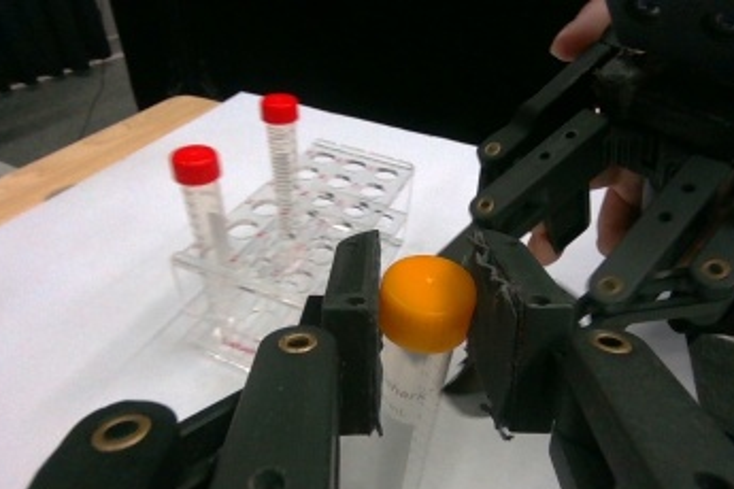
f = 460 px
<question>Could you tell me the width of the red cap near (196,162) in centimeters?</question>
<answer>1.9 cm</answer>
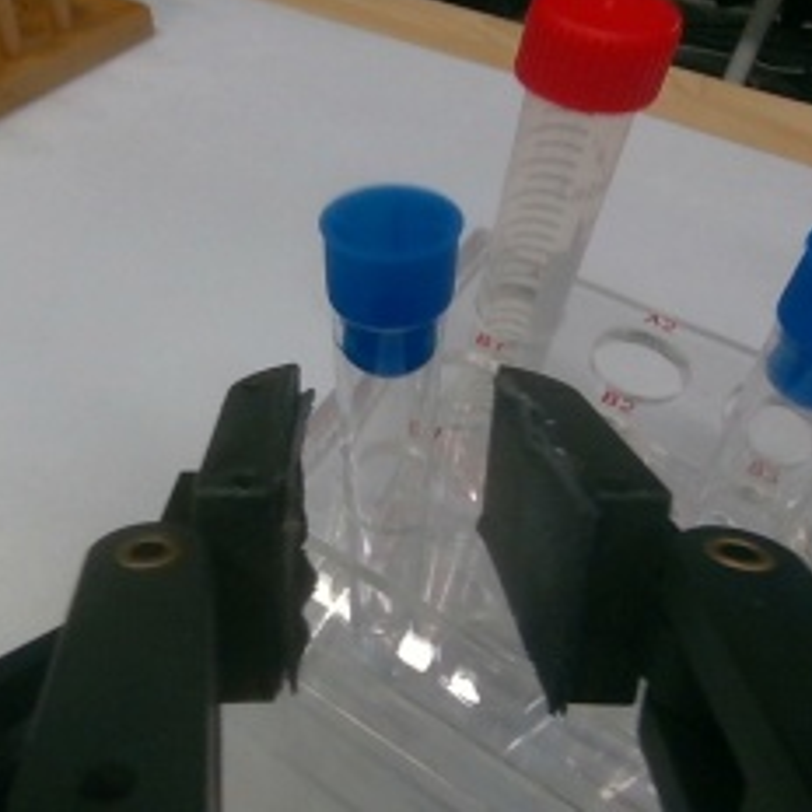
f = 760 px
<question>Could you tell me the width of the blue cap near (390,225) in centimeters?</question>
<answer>1.4 cm</answer>
